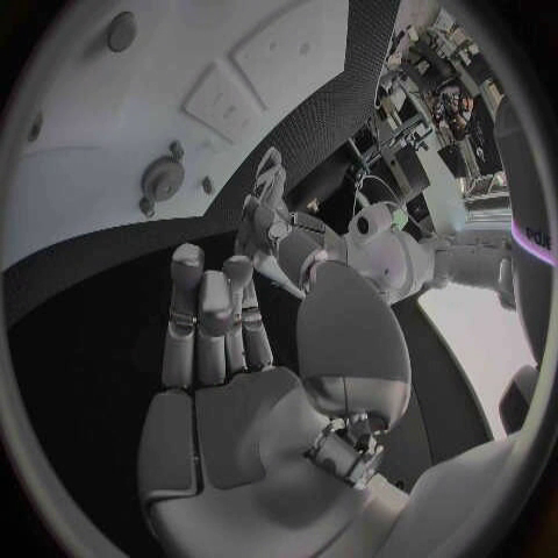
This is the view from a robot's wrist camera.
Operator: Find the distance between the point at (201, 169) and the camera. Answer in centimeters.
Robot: Maybe 21.1 centimeters.
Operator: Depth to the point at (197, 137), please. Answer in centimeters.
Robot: Around 15.5 centimeters.
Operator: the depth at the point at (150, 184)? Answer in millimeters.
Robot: I'd say 144 millimeters.
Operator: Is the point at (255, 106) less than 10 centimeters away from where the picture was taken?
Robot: no
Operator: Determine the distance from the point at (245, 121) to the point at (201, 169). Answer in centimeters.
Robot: Close to 9.1 centimeters.
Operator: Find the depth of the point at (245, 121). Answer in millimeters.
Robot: 180 millimeters from the camera.
